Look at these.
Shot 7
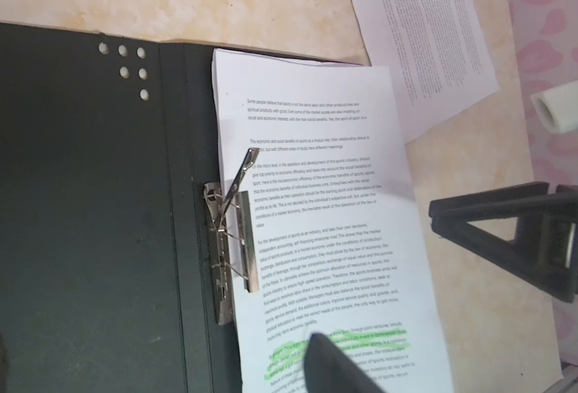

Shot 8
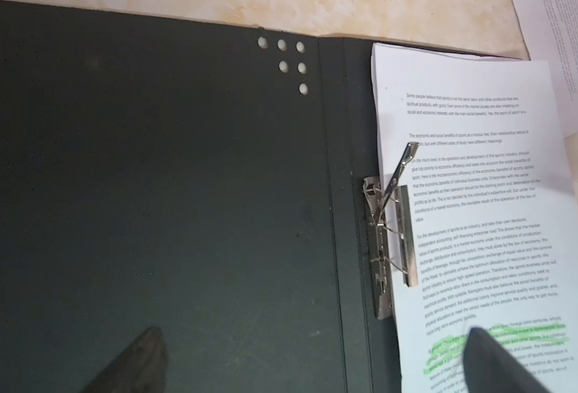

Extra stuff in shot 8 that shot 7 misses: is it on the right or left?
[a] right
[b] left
[b] left
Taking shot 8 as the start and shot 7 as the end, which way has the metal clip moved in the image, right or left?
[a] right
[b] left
[b] left
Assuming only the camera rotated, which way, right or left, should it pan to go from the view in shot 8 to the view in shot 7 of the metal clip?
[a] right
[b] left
[a] right
